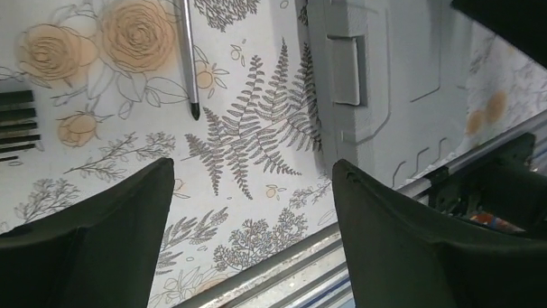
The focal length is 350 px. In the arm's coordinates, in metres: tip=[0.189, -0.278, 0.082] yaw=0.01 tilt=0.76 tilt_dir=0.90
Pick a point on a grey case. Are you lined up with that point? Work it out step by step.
Grey case: at (376, 37)
Going straight down, the gripper lands at: (189, 121)
Offset right in the picture ~ 0.095 m
Offset up in the picture ~ 0.049 m
Picture right, in the arm's axes = (cos(yaw), sin(yaw)) = (cos(0.01), sin(0.01)) = (1.000, 0.010)
Picture up, in the arm's axes = (-sin(yaw), cos(yaw)) = (-0.010, 1.000)
Move = offset right * picture right + offset up * picture up = 0.095 * (1.000, 0.010) + 0.049 * (-0.010, 1.000) = (0.095, 0.050) m
Target = tip + move = (0.189, -0.278) + (0.095, 0.050) = (0.284, -0.228) m
Length of the move = sqrt(0.095**2 + 0.050**2) = 0.107 m
Lined up (within 0.02 m)? 0.107 >= 0.02, so no
